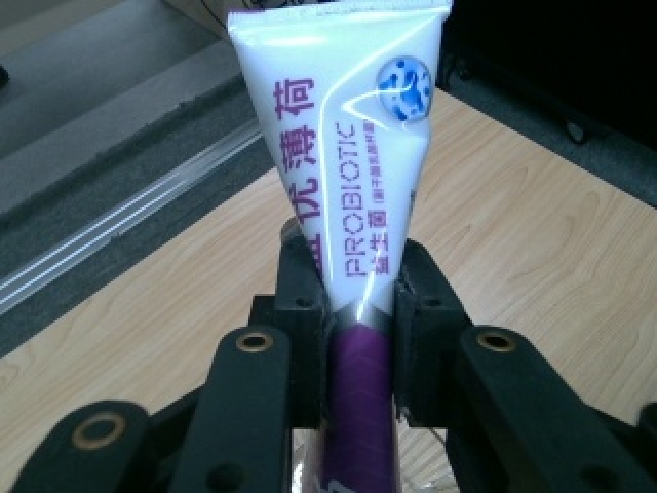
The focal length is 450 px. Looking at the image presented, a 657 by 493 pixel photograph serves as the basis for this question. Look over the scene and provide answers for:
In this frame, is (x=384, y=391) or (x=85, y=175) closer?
(x=384, y=391)

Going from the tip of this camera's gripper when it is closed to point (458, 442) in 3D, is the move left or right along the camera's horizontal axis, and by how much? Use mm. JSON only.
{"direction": "right", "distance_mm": 18}

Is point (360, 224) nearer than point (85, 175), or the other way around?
point (360, 224)

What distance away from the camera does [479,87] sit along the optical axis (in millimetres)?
1490

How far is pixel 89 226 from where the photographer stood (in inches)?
44.38

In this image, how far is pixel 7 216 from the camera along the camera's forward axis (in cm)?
115.4

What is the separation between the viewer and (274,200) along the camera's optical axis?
429 mm

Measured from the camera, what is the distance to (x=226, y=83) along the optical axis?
1461 millimetres

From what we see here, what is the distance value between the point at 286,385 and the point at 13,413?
359mm

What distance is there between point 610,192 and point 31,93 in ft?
5.459

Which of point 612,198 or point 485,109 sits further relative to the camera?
point 485,109

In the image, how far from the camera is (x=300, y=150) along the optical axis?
0.283 feet

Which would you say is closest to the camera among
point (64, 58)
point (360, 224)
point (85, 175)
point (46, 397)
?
point (360, 224)

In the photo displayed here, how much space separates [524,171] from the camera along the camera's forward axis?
1.482 ft

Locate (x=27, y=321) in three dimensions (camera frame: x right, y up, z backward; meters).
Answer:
(-0.713, -0.178, -1.012)

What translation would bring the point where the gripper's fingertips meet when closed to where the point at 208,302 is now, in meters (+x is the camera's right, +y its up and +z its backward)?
(-0.104, -0.040, -0.255)

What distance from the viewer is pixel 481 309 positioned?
1.209ft

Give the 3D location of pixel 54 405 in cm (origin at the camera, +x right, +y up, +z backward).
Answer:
(-20.6, -11.9, -32.1)

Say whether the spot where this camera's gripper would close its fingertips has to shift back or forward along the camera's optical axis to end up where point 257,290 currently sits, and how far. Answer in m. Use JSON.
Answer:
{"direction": "forward", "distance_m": 0.262}

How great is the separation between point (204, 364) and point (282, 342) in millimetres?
293

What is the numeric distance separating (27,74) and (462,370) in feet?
6.123

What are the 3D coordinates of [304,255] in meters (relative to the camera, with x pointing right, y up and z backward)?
(-0.005, -0.002, -0.095)

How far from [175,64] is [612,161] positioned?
1397 millimetres

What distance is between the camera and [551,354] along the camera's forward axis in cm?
34.7

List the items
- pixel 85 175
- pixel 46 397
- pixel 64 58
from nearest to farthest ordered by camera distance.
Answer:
pixel 46 397
pixel 85 175
pixel 64 58

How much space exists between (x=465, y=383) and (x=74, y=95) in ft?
5.509

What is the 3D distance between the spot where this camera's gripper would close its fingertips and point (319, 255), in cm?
2.7
